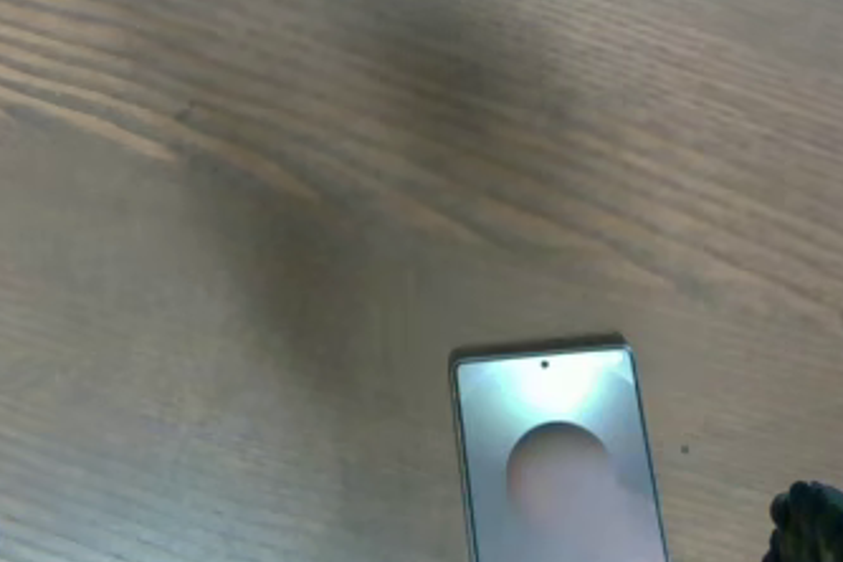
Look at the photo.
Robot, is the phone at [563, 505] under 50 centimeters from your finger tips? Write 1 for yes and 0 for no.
1

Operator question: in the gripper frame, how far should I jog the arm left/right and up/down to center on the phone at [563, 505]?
7.0 centimeters right, then 16.3 centimeters down

